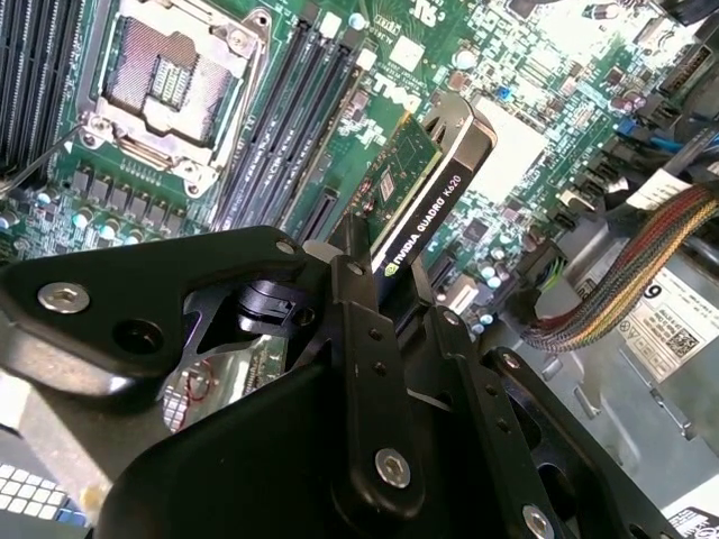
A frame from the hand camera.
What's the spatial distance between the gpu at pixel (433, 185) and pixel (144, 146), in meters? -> That's roughly 0.174 metres.
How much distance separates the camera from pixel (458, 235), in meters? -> Its depth is about 0.266 metres.
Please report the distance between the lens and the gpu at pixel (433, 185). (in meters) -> It's roughly 0.122 metres from the lens.
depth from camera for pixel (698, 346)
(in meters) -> Roughly 0.182 metres.
